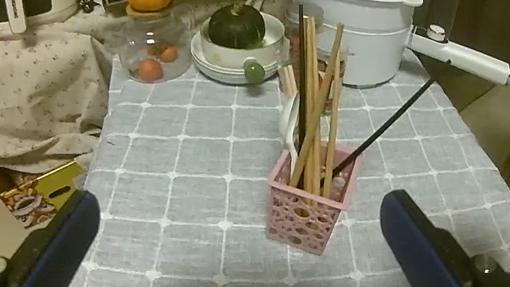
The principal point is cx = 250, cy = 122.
Question: Write the position of the green squash relative to the camera as x, y, z, in cm, using the axes x right, y down, z forward.
Answer: (-0.4, -12.0, 54.0)

